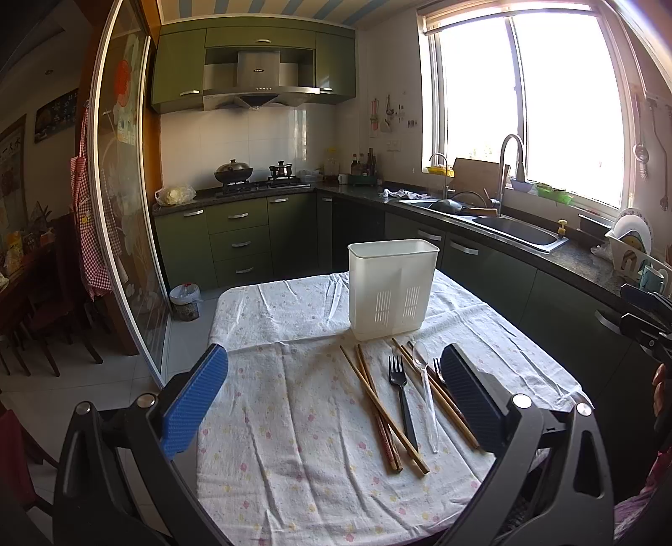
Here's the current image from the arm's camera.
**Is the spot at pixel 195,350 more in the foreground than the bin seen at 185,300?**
yes

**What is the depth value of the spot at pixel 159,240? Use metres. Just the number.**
1.56

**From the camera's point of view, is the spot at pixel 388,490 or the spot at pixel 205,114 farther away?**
spot at pixel 205,114

